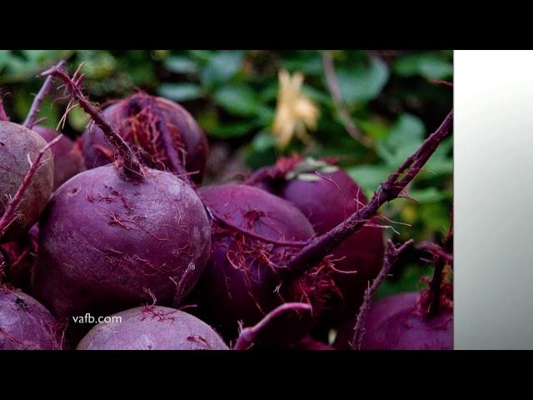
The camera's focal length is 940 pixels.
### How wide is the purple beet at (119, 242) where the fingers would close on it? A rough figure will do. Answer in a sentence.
The breadth of the purple beet at (119, 242) is about 3 inches.

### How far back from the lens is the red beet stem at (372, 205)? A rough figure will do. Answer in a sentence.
The photo places the red beet stem at (372, 205) at a depth of 16 inches.

